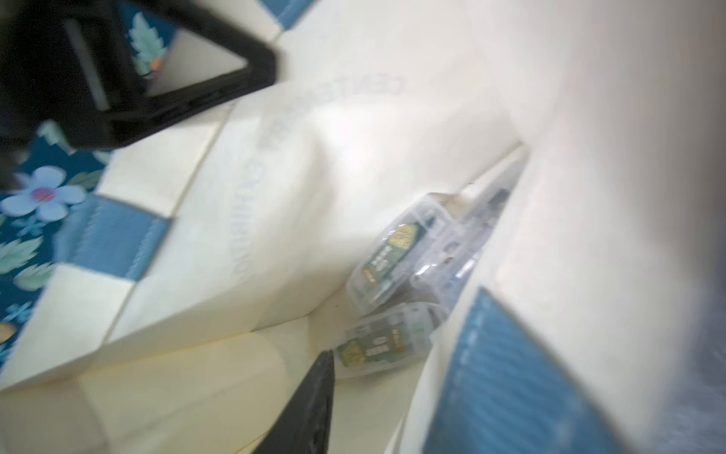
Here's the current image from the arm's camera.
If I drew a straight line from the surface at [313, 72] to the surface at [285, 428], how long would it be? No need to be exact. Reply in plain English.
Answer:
It's about 13 centimeters.
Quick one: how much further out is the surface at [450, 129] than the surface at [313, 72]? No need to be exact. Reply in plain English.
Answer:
5 centimeters farther.
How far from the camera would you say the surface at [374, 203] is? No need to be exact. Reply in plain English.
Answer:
Approximately 21 centimeters.
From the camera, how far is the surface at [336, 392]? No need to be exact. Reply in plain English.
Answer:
24 centimeters.
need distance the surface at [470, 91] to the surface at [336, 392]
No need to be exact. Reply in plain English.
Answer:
Best guess: 26 centimeters.
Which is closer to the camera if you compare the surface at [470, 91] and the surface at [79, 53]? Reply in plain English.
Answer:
The surface at [79, 53] is closer.
